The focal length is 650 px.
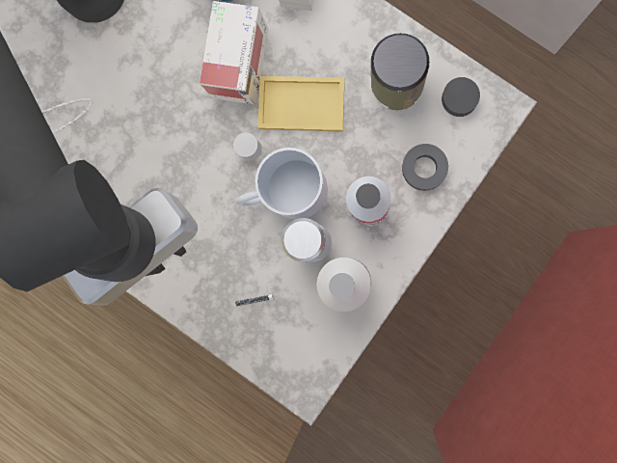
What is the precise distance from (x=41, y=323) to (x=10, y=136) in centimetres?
58.7

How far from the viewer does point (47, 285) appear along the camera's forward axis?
45.37 inches

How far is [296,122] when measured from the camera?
91.9 cm

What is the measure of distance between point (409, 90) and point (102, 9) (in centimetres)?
45.3

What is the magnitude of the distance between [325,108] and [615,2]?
1.014 metres

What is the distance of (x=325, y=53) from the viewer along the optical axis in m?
0.923

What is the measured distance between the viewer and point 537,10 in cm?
139.8

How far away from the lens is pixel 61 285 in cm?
119.1

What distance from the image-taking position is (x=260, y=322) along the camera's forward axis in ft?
2.999

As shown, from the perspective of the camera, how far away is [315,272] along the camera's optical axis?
0.909 metres

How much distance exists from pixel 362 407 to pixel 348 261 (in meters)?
0.850

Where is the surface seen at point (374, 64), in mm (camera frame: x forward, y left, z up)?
(804, -83, 209)

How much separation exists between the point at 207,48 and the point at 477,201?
88.1 centimetres

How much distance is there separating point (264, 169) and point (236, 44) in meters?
0.167

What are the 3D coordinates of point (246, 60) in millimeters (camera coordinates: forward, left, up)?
(852, 81, 224)

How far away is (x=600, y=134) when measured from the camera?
1512 mm

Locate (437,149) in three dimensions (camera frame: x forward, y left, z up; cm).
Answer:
(88.1, -17.7, 11.4)

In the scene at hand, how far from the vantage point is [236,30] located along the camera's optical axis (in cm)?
85.6
